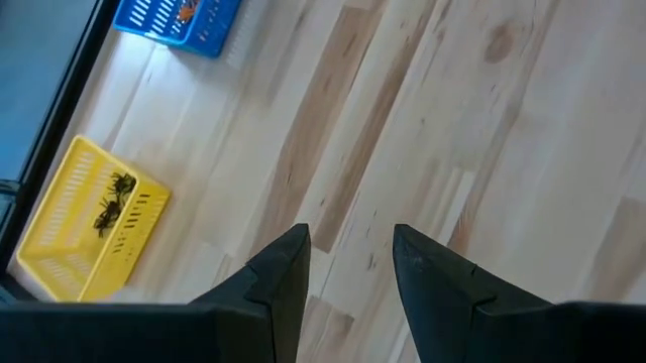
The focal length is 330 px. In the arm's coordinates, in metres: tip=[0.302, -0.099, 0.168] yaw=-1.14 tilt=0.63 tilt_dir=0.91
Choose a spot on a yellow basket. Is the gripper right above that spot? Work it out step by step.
Yellow basket: at (79, 262)
Spot straight below the gripper: (405, 247)
Error right in the image: about -0.371 m
Error up in the image: about -0.017 m
Image right, in the arm's axes = (cos(yaw), sin(yaw)) = (cos(-1.14), sin(-1.14)) = (0.418, -0.909)
Image up, in the arm's axes = (-sin(yaw), cos(yaw)) = (0.909, 0.418)
Move = error right * image right + error up * image up = -0.371 * (0.418, -0.909) + (-0.017) * (0.909, 0.418) = (-0.171, 0.330) m
New position = tip + move = (0.302, -0.099) + (-0.171, 0.330) = (0.131, 0.231) m
Length of the move = sqrt((-0.171)^2 + 0.330^2) = 0.372 m
Lined up (within 0.02 m)? 0.372 >= 0.02, so no
